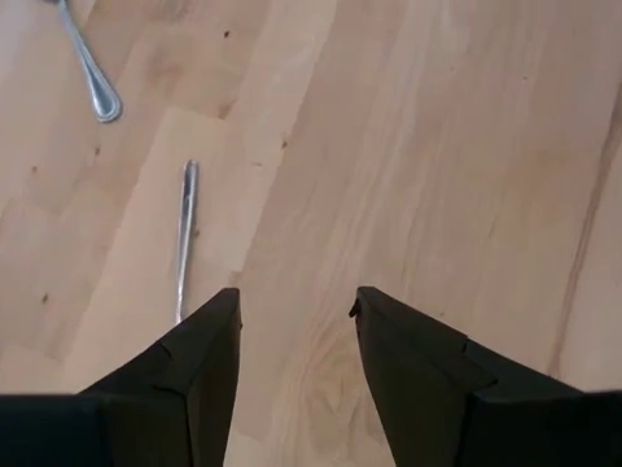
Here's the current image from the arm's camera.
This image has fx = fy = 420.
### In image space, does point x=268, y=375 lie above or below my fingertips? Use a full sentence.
In the 2D image, point x=268, y=375 is below the fingertips.

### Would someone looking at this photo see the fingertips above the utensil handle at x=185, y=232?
No.

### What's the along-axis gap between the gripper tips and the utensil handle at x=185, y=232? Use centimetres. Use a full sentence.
Looking down the gripper's axis, the fingertips are behind the utensil handle at x=185, y=232 by 17 centimetres.

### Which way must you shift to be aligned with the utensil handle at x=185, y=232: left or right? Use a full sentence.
Aligning the TCP with the utensil handle at x=185, y=232 requires a shift to the left.

